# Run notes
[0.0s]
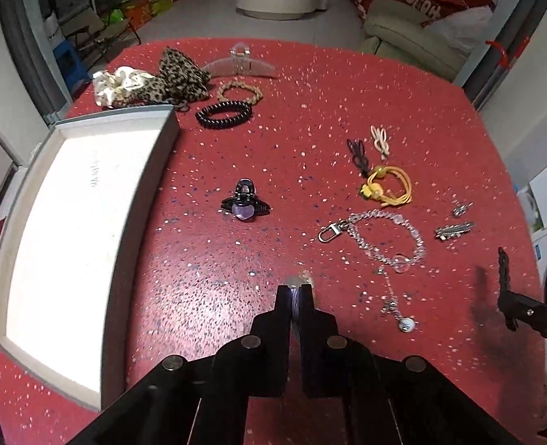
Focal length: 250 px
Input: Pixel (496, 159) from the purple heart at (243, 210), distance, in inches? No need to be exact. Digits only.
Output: 17
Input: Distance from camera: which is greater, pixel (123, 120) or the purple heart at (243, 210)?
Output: pixel (123, 120)
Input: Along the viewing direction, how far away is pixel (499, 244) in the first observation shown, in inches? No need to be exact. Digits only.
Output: 9
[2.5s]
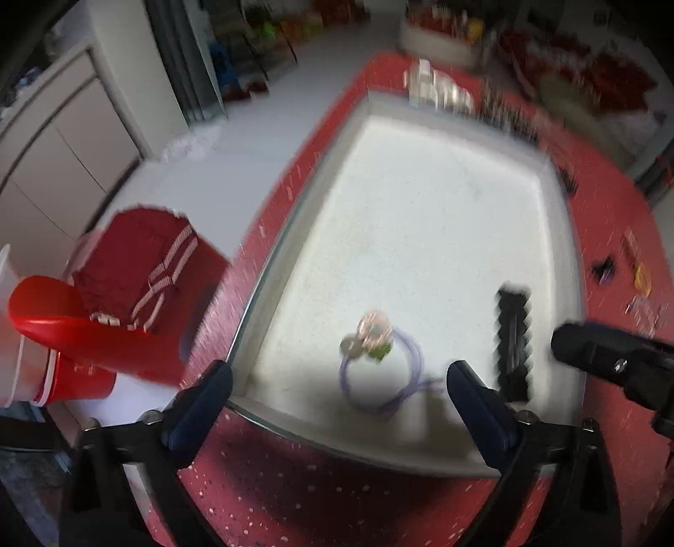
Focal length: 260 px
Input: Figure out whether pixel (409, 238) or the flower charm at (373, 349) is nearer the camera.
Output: flower charm at (373, 349)
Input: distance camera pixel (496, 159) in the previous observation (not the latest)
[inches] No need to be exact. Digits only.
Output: 12
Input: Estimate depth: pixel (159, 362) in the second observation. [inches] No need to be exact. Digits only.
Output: 17
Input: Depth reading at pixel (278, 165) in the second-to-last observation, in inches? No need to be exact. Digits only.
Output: 10
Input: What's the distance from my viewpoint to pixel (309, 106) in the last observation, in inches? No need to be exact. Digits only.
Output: 45
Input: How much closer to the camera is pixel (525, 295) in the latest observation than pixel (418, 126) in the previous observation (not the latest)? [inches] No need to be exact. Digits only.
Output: 6
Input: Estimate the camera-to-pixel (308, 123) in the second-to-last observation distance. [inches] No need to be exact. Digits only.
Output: 11
